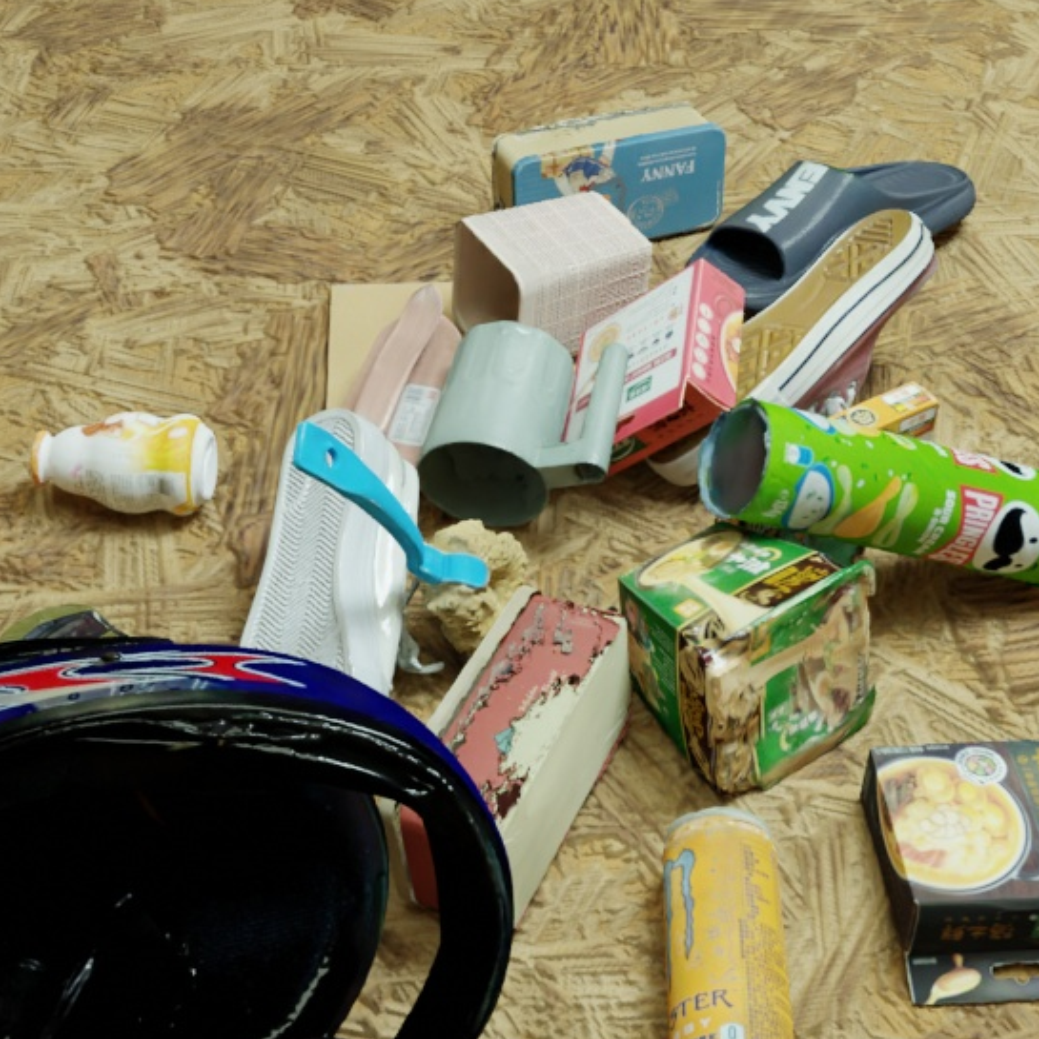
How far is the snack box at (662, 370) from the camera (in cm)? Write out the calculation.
Edge pixels: (568, 427), (743, 317)
Real size across the view ≈ 13.1 cm
Size in pixels = √((743 - 568)² + (427 - 317)²) = 207 px
Focal length ≈ 1750 px
Distance from the camera = focal length × real size / size in pixels = 1750 × 13.1 / 207 = 110.7 cm
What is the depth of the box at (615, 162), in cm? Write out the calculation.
Edge pixels: (492, 196), (725, 161)
Real size across the view ≈ 17.5 cm
Size in pixels = √((725 - 492)² + (196 - 161)²) = 236 px
Distance from the camera = focal length × real size / size in pixels = 1750 × 17.5 / 236 = 129.8 cm
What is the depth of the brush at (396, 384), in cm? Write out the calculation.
Edge pixels: (433, 285), (382, 431)
Real size across the view ≈ 9.9 cm
Size in pixels = √((433 - 382)² + (431 - 285)²) = 155 px
Distance from the camera = focal length × real size / size in pixels = 1750 × 9.9 / 155 = 111.8 cm
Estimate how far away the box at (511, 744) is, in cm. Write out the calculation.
Edge pixels: (590, 606), (429, 908)
Real size across the view ≈ 17.6 cm
Size in pixels = √((590 - 429)² + (908 - 606)²) = 342 px
Distance from the camera = focal length × real size / size in pixels = 1750 × 17.6 / 342 = 90.1 cm
